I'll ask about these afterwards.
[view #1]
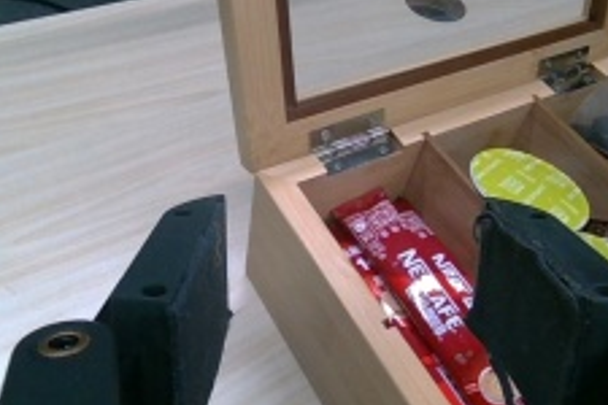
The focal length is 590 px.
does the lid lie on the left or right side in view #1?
right
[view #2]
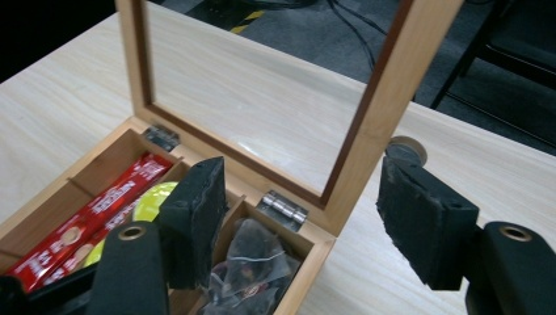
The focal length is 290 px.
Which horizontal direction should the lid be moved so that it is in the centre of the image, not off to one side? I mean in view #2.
right
